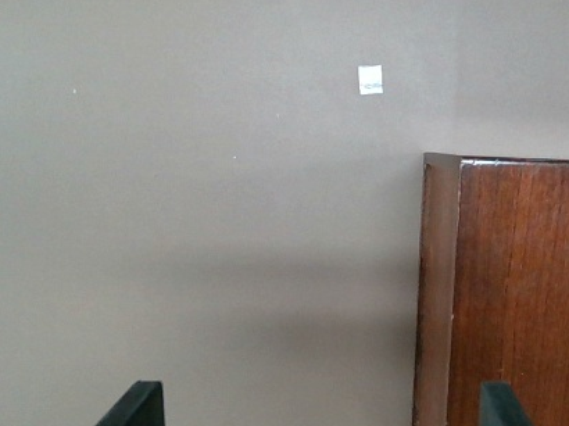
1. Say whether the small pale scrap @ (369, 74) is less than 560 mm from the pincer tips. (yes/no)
Yes.
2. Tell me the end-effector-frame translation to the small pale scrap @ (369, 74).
Right: 23 mm / up: 156 mm / forward: 418 mm.
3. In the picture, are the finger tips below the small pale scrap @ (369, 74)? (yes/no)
Yes.
